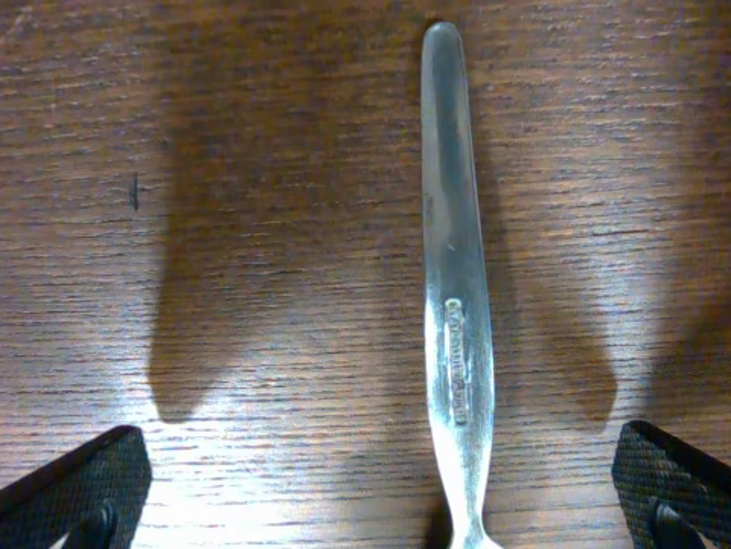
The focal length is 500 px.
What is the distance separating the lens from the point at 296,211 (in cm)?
8.2

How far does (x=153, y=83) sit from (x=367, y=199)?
36 mm

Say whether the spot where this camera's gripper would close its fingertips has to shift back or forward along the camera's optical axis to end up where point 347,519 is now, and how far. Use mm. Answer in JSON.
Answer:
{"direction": "forward", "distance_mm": 21}

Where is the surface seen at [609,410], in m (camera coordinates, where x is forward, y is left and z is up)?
(0.097, -0.049, -0.027)

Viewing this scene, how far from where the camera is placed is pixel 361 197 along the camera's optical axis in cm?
8.0

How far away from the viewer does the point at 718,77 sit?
68 millimetres

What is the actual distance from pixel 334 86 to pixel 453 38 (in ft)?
0.06

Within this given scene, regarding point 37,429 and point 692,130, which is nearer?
point 692,130

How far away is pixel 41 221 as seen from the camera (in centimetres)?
8.5

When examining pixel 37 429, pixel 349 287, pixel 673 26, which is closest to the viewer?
pixel 673 26

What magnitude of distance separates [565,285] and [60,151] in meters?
0.09

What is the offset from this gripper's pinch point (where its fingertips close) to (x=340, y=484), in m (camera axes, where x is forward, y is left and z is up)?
(0.015, 0.008, -0.013)

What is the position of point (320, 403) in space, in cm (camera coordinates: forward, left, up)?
(10.0, 0.9, -2.6)

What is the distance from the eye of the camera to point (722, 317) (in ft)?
0.28

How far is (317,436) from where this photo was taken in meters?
0.10

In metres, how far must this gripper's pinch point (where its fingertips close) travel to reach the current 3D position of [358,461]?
0.01

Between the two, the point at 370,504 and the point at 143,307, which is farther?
the point at 370,504

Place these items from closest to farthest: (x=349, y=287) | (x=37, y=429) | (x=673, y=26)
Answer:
(x=673, y=26), (x=349, y=287), (x=37, y=429)

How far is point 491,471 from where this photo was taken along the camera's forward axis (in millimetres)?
106

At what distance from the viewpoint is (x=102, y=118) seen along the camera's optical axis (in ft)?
0.25

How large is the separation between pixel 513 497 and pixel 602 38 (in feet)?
0.31

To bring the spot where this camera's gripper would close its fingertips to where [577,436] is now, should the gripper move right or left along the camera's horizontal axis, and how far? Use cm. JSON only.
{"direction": "right", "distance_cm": 4.1}

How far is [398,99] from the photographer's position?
73mm

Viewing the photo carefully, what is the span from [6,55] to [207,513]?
0.10m

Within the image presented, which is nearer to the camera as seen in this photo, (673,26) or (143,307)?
(673,26)

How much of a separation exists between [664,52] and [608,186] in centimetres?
2.0

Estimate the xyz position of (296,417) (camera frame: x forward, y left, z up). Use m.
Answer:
(0.102, 0.014, -0.029)
